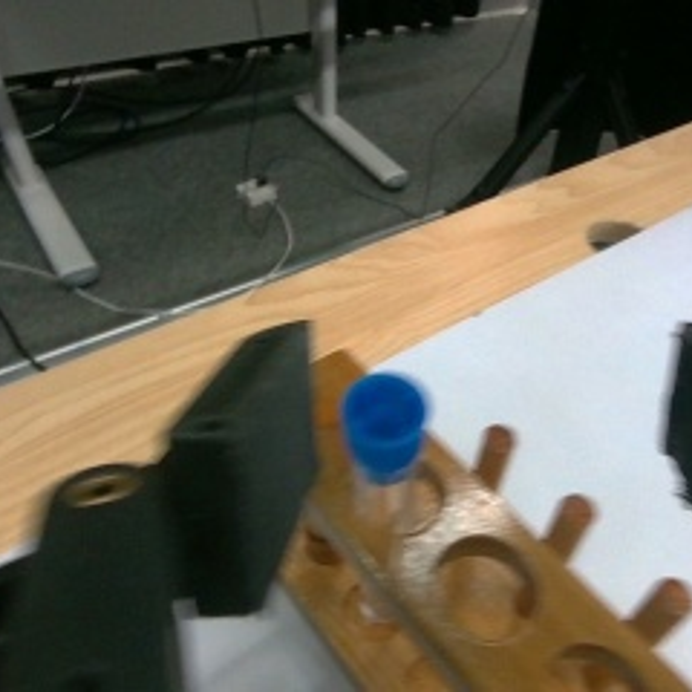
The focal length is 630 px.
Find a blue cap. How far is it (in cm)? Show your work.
Location: (384, 433)
Opposite edges: (384, 373), (384, 482)
Apparent size = 482 - 373 = 109 px
Physical size ≈ 2.2 cm
Distance from the camera = focal length · physical size / apparent size = 630 · 2.2 / 109 = 12.7 cm
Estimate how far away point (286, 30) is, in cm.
156.4
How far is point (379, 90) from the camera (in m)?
1.950
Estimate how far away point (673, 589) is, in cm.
14.8
